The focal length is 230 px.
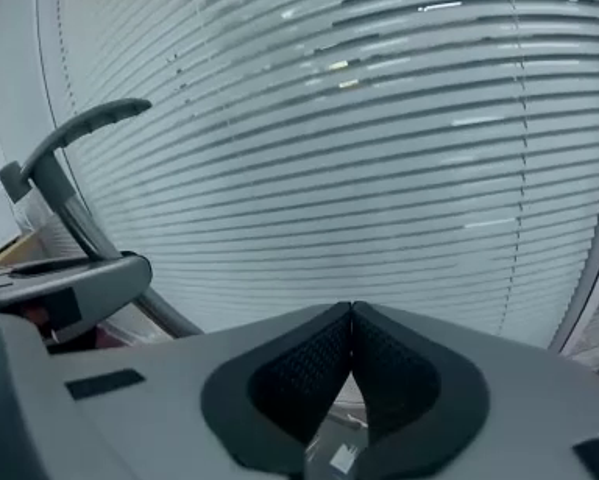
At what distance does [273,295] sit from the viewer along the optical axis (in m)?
0.462

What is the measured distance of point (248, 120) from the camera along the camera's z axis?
28.0 cm

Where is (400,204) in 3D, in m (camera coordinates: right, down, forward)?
(0.126, -0.042, 0.277)

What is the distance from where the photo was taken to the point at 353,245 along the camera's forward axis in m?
0.336

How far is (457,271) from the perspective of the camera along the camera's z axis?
30.6cm

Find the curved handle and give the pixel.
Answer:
(74, 136)

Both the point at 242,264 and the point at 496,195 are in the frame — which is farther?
the point at 242,264

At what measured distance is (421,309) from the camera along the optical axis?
370 millimetres

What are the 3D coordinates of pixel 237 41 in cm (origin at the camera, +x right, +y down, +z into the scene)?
(-8.8, -23.0, 22.6)

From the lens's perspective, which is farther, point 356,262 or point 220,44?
point 356,262

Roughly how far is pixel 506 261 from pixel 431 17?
343mm

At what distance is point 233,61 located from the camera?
241mm

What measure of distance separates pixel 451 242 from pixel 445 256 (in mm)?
26

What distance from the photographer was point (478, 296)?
322 millimetres

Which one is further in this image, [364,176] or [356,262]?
[356,262]

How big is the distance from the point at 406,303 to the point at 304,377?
1.125 ft

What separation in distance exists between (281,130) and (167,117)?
0.630 ft

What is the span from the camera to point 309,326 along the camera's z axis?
0.091 m
